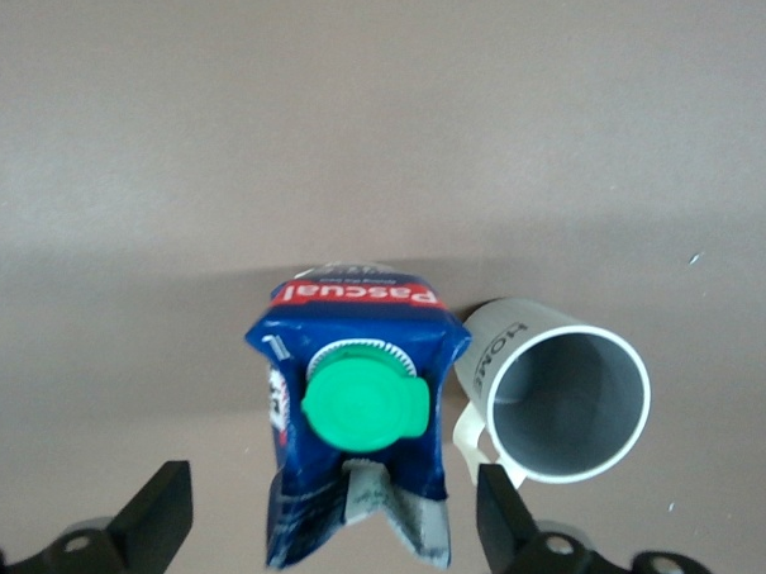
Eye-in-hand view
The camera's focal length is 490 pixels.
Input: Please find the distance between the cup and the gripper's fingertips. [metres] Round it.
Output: I'd put it at 0.21 m.
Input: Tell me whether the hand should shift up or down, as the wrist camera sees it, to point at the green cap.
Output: In the picture, up.
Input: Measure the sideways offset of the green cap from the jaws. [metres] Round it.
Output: Just about 0.01 m right.
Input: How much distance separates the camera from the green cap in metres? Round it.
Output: It's 0.14 m away.
